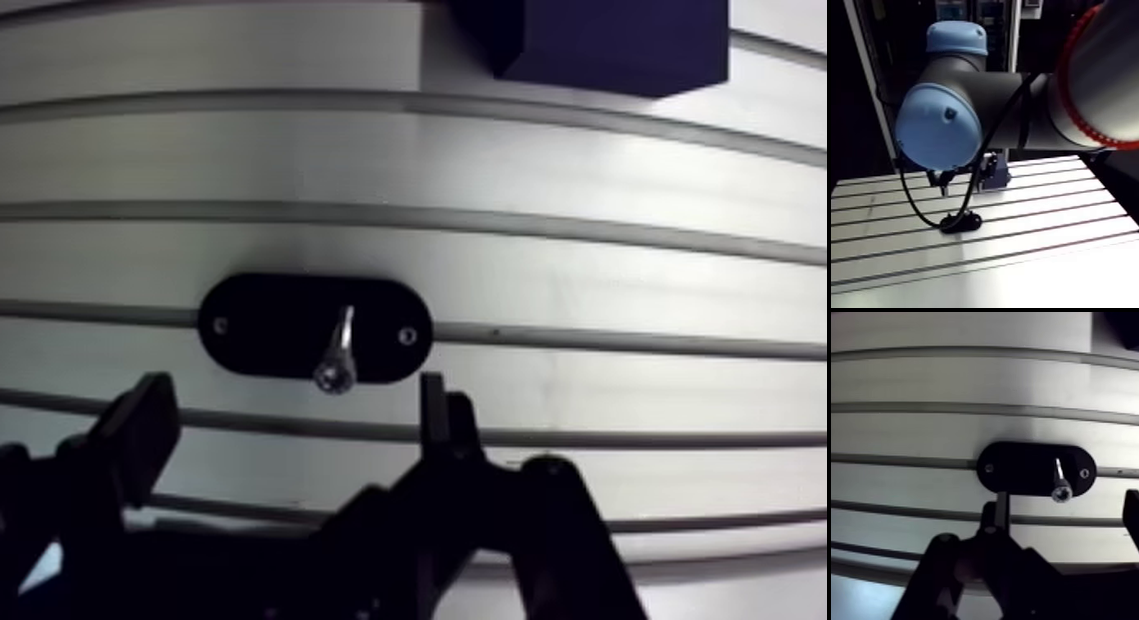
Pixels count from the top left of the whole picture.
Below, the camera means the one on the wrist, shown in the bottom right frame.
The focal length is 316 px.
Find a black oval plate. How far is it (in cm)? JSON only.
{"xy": [1016, 468], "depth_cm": 26.6}
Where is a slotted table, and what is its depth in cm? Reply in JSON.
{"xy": [873, 426], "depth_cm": 27.0}
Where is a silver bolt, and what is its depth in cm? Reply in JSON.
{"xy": [1059, 482], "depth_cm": 23.0}
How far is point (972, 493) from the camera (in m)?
0.285
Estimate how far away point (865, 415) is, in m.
0.268
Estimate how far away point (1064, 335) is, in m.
0.250
